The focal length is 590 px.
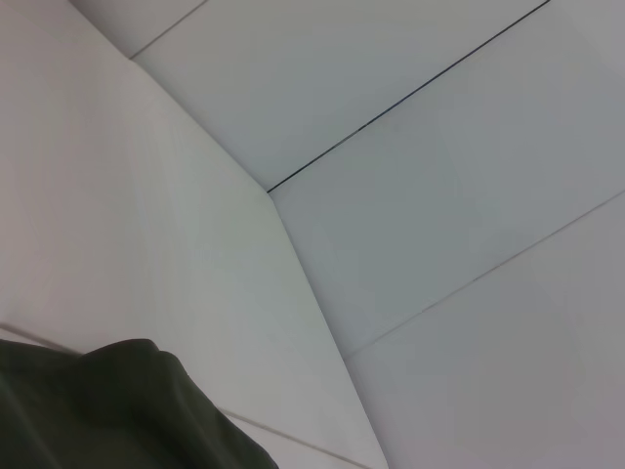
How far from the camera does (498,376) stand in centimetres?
84.1

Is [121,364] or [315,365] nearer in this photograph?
[121,364]

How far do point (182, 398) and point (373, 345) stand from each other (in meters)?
0.628

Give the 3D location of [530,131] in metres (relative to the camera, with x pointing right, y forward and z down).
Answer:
(0.361, 0.964, -0.172)

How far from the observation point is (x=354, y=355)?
0.963 meters

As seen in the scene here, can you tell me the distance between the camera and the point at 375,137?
3.626ft

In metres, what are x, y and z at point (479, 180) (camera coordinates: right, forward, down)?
(0.284, 0.974, -0.095)

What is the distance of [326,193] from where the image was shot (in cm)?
111.5

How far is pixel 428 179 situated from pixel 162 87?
461 mm

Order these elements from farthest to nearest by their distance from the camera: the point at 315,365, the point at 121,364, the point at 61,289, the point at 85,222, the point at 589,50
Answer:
1. the point at 589,50
2. the point at 315,365
3. the point at 85,222
4. the point at 61,289
5. the point at 121,364

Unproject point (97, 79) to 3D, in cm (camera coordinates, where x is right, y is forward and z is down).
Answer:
(-24.1, 69.4, -18.4)

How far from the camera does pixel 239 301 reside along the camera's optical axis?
69.6 cm

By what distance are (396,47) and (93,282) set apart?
73.9 cm

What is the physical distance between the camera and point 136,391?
0.344 meters

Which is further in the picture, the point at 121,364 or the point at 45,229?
the point at 45,229

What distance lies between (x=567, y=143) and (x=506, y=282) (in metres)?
0.242

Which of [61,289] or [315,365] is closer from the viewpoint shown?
[61,289]

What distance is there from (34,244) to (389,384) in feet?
2.073

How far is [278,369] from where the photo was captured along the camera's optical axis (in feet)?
2.250

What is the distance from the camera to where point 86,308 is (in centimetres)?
42.2

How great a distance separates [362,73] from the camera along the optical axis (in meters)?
1.032

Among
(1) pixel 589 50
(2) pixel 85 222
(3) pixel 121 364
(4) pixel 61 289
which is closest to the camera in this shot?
(3) pixel 121 364

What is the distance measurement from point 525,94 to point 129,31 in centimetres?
63.1
